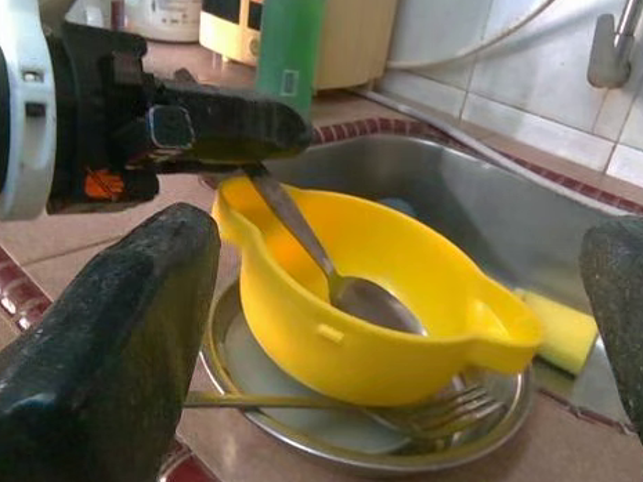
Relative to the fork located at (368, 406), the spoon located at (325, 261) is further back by 0.048m.
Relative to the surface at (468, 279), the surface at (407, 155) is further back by 0.390m.
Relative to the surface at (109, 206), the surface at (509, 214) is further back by 0.423m.
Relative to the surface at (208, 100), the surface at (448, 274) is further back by 0.077m.
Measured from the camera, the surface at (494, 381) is 0.252m away.
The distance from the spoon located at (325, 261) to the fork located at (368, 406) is 0.074m.
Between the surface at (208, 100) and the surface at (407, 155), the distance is 0.483m.
